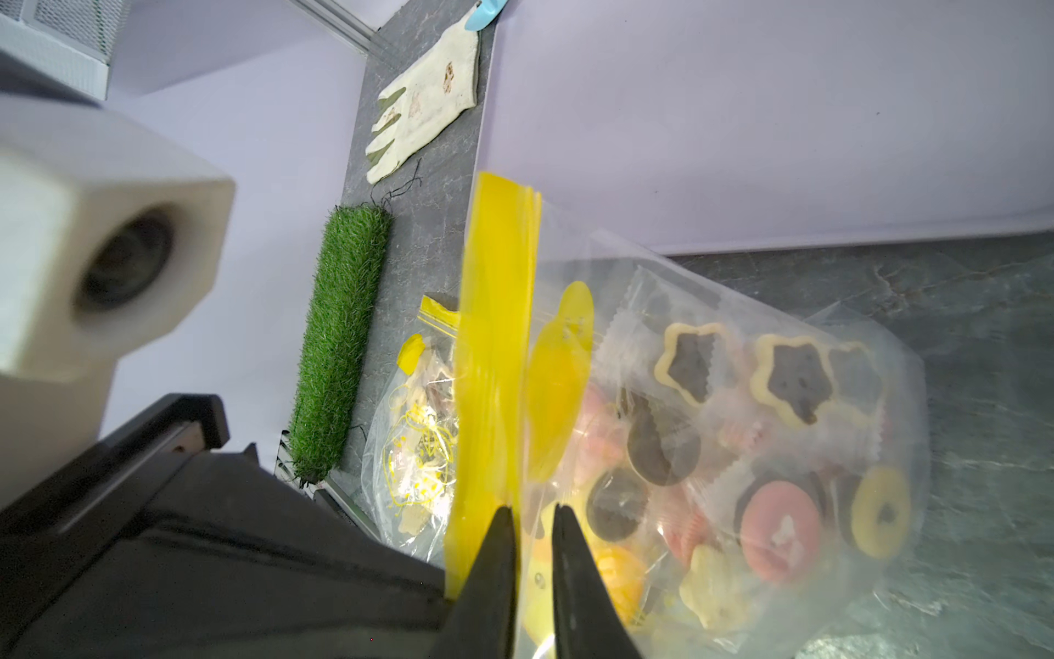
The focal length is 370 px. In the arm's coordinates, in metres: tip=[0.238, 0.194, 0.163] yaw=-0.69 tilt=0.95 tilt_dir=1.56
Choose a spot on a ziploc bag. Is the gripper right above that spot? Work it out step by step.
Ziploc bag: pixel (411, 440)
Going straight down, the gripper lands at: (711, 467)
Offset right in the picture ≈ -0.240 m
Offset up in the picture ≈ 0.003 m
Picture right, in the arm's axes = (cos(yaw), sin(yaw)) = (cos(-0.69), sin(-0.69)) = (0.771, -0.637)
Picture up, in the arm's axes = (-sin(yaw), cos(yaw)) = (0.637, 0.771)
Move = offset right · picture right + offset up · picture up = -0.240 · (0.771, -0.637) + 0.003 · (0.637, 0.771) = (-0.183, 0.155) m
Goal = tip + move = (0.238, 0.194) + (-0.183, 0.155) = (0.055, 0.349) m
Length of the move = √((-0.183)² + 0.155²) = 0.240 m
Lined up (within 0.02 m)? 0.240 ≥ 0.02, so no
